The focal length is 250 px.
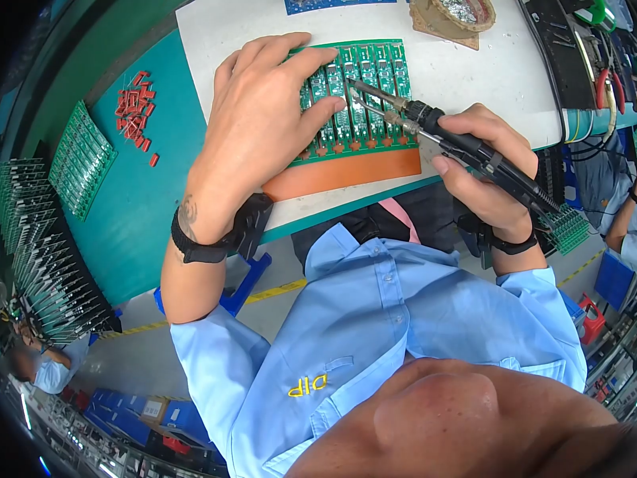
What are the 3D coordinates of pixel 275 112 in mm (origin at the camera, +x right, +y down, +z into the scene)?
(-31, -86, 150)

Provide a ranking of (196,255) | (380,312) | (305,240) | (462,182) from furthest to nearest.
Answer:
1. (305,240)
2. (380,312)
3. (196,255)
4. (462,182)

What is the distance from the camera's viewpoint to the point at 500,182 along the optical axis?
5.68 inches

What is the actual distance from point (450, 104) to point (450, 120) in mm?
108

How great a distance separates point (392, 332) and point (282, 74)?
0.289 metres

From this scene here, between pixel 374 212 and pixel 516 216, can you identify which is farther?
pixel 374 212

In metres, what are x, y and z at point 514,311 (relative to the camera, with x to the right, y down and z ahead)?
(0.234, 0.090, 0.217)

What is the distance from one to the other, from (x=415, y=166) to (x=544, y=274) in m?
0.271

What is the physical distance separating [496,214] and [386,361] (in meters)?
0.165

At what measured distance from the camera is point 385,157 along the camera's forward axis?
9.59 inches

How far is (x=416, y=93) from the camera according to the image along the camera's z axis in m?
0.213

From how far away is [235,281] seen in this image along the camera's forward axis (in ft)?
3.647

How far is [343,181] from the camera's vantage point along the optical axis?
0.257m

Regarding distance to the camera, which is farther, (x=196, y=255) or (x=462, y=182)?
(x=196, y=255)

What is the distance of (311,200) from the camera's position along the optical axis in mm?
265

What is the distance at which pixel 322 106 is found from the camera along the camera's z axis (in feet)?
0.630

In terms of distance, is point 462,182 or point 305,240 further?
point 305,240

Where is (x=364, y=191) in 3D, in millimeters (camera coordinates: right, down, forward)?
(49, -51, 257)

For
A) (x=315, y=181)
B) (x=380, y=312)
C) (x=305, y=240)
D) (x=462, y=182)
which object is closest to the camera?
(x=462, y=182)

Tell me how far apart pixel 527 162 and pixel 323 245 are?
1.254 feet

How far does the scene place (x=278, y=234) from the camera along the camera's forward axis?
0.944ft

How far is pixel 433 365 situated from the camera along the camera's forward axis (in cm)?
7.8

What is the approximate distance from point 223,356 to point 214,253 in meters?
0.126
